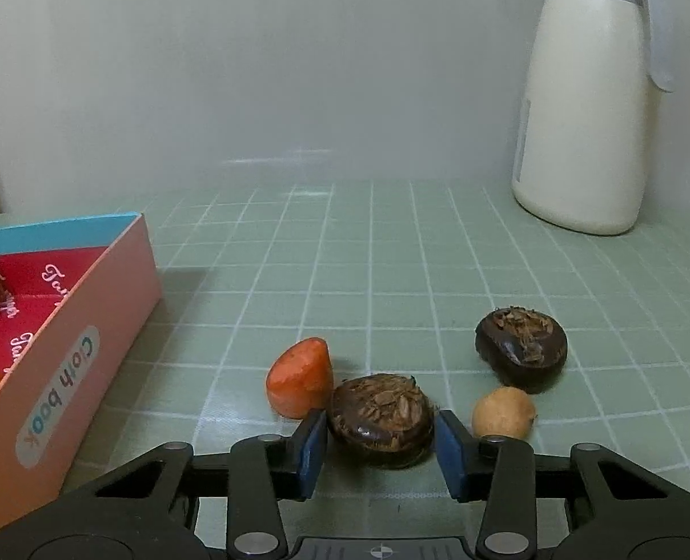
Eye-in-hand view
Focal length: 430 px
Pixel <604, 383> is how far from the camera, in cm? Answer in a sentence.
Seen from the camera, pixel <604, 383> lies at a depth of 19 centimetres.
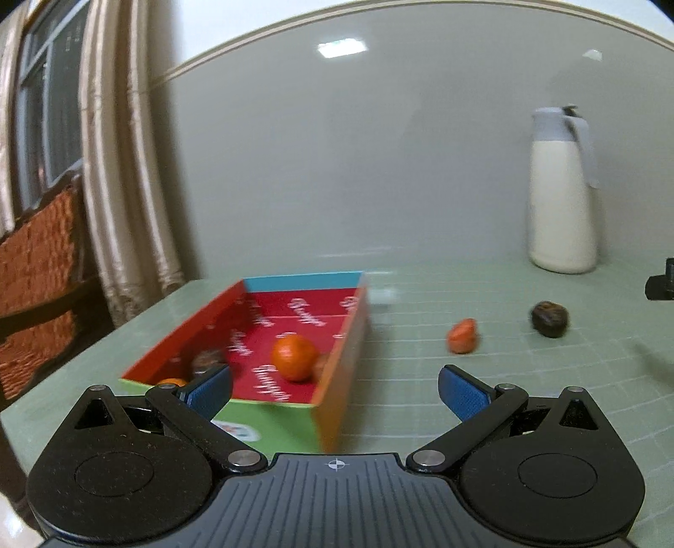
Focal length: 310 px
Pixel <522, 138> is how far from the camera, in cm? Answer in a sentence.
Seen from the camera, pixel <522, 138> lies at a depth of 47 centimetres.
